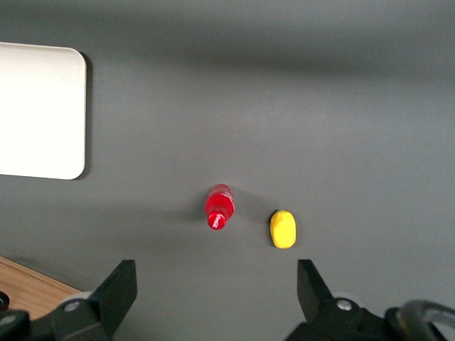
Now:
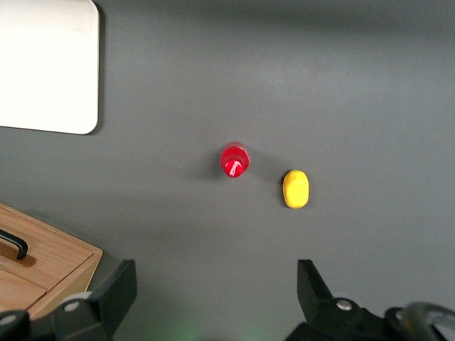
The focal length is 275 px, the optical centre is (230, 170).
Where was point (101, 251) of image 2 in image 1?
hidden
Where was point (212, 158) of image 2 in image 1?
[199, 200]
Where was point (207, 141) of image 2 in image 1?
[194, 184]
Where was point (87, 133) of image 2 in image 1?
[74, 178]
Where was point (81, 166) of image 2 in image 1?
[68, 210]
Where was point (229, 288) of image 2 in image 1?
[219, 330]
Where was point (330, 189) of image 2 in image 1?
[318, 228]
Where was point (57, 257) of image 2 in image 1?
[40, 308]
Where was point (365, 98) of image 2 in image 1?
[348, 138]
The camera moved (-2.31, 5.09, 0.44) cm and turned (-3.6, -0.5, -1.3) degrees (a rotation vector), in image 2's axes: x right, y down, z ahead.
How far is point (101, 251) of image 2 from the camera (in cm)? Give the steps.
Same point in image 1: hidden, so can't triangulate
Depth by eye ≈ 61.5 cm
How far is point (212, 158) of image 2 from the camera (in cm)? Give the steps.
Same point in image 1: (199, 200)
Lens distortion: small
Corrected for the turn = (199, 200) rotated by (3.6, 0.5, 1.3) degrees = (201, 182)
Shift in y = 182 - 158 = 24 px
Pixels from centre = 182 - 170 = 12 px
Depth = (focal length · move down - pixels from centre · move ahead) / shift = (275 · 5.09 - 12 · 0.44) / 24 = (1399.75 - 5.28) / 24 = 1394.47 / 24 = 58.1 cm
